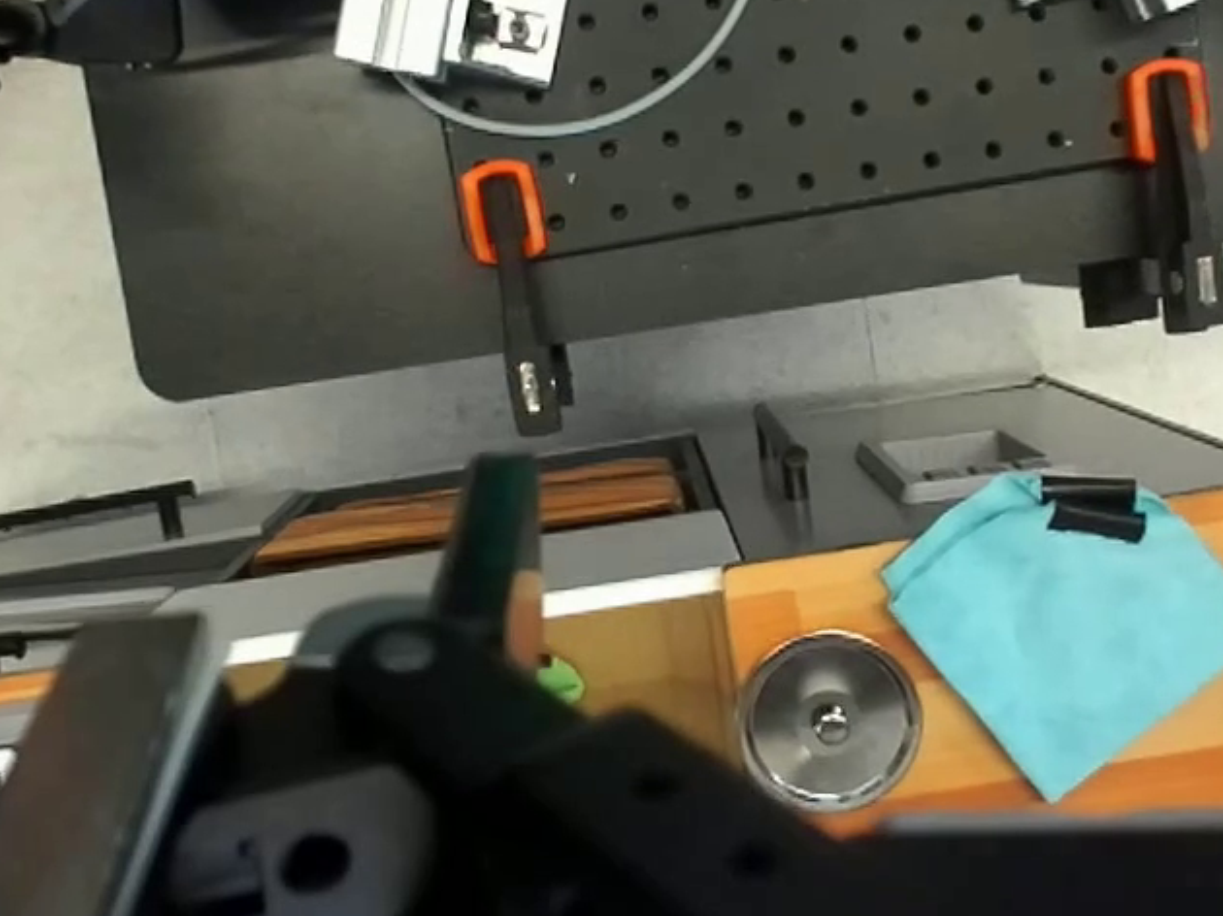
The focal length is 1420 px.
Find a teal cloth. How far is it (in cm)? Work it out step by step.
Position in the image: (1072, 627)
Edge pixels: (976, 493), (1161, 718)
Apparent size = sqrt((1161 - 976)^2 + (718 - 493)^2) = 291 px
Physical size: about 15.2 cm
Depth = focal length * physical size / apparent size = 1420 * 15.2 / 291 = 74.2 cm
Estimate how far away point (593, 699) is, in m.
0.826
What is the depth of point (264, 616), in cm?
88.5
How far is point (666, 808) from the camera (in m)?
0.088
